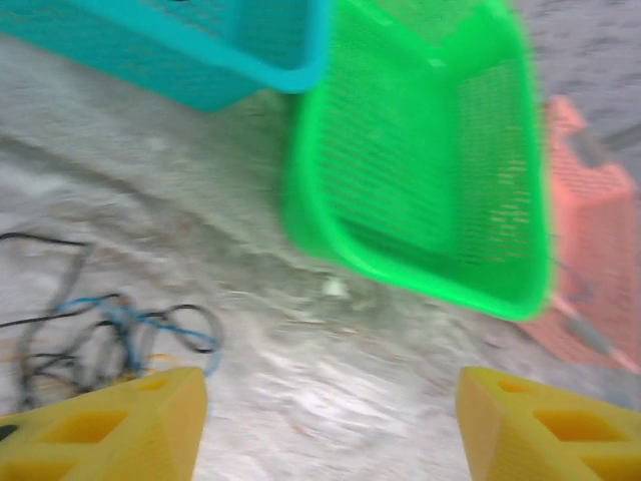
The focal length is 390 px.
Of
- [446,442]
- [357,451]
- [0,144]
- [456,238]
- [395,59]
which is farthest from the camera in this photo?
[395,59]

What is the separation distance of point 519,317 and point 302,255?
7.07 inches

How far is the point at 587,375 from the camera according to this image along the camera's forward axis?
530 mm

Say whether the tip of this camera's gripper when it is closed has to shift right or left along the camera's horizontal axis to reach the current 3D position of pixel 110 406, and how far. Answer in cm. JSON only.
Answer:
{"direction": "left", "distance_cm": 4.1}

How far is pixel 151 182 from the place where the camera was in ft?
0.893

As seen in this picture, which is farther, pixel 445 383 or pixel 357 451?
pixel 445 383

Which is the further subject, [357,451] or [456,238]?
[456,238]

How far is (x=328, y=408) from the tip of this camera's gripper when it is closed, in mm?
232

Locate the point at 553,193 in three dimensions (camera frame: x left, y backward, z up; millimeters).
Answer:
(-349, -596, 72)

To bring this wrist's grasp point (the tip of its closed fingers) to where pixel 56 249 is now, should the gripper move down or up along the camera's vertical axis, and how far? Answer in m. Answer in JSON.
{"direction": "up", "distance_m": 0.030}

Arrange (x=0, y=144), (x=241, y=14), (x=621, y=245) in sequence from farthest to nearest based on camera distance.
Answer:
(x=621, y=245), (x=241, y=14), (x=0, y=144)

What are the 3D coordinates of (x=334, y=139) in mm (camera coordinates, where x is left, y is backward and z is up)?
(-8, -372, 96)

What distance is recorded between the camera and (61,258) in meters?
0.232

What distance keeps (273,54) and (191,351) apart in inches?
8.29

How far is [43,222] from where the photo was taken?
23.1 cm

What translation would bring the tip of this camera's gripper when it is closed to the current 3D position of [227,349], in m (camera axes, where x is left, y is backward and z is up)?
(0.069, -0.180, -0.040)

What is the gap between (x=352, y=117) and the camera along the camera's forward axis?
39.2cm

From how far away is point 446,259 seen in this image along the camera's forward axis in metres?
0.414

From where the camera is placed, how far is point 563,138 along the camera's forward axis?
0.544 metres

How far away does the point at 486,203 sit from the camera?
0.407 metres

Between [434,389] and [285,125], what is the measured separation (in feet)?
0.919

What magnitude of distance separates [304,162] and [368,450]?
235 millimetres

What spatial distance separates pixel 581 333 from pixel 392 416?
0.217m

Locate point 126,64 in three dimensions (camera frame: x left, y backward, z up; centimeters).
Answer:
(12.6, -24.7, 11.2)

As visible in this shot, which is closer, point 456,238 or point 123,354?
point 123,354

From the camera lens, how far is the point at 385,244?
14.78 inches

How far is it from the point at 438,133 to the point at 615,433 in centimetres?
44.2
